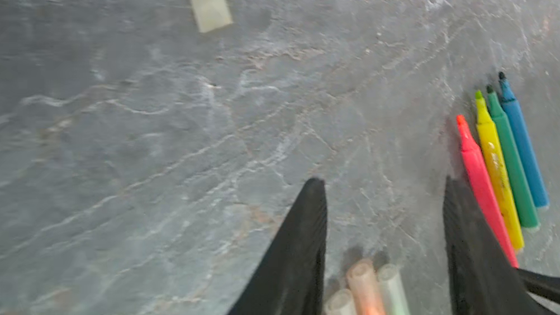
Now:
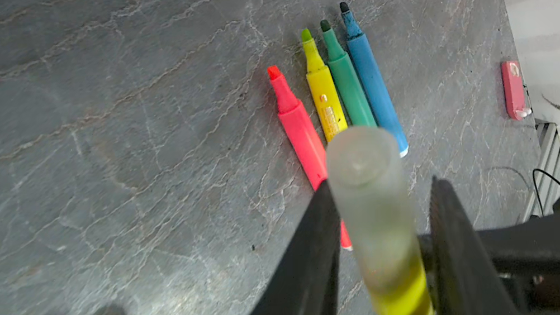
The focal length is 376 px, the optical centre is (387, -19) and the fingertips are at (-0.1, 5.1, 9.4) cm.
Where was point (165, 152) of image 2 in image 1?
[404, 162]
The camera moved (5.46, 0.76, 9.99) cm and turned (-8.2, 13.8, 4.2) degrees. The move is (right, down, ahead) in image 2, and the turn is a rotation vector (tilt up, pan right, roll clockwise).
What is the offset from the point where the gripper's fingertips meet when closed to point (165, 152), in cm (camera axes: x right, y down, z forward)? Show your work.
Same point in image 1: (404, 162)
Lens distortion: small
Without the rotation = (404, 162) rotated by (8.2, -13.8, -4.2) degrees = (325, 103)
Disparity in x = 325 - 165 = 160 px
Pixels from centre = 325 - 387 = -62 px
Depth = (focal length * move right - pixels from centre * move ahead) / disparity = (376 * 5.46 - (-62) * 9.99) / 160 = (2052.96 - (-619.38)) / 160 = 2672.34 / 160 = 16.7 cm
Right of the camera ≈ -9.9 cm
Down from the camera ≈ 7.1 cm
Offset = (right, down, depth) - fingertips = (-9.9, 7.1, 16.7) - (-0.1, 5.1, 9.4) = (-9.8, 2.0, 7.3) cm
Is that point where the fingertips would close? no
